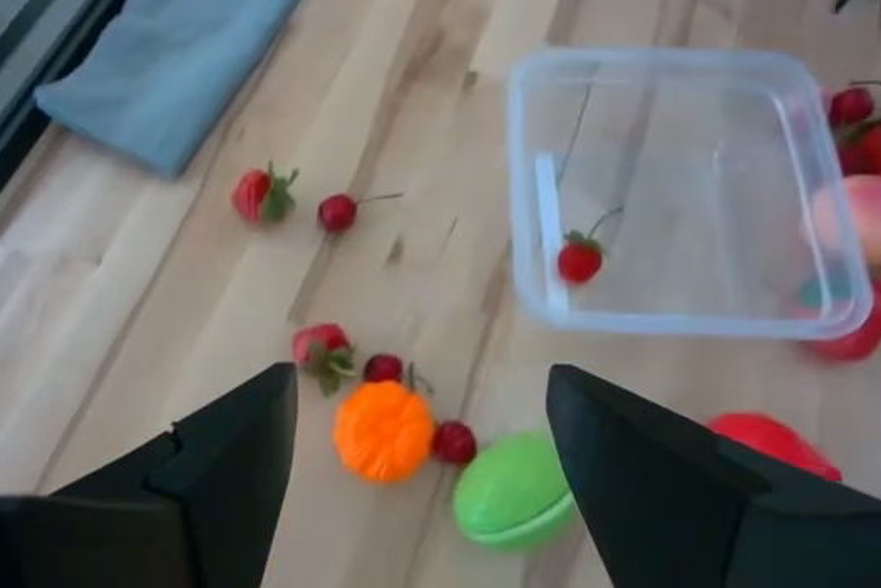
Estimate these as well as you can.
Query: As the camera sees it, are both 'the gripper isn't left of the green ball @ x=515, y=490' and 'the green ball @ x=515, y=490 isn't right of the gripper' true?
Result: no
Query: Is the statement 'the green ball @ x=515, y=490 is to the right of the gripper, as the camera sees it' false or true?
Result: true
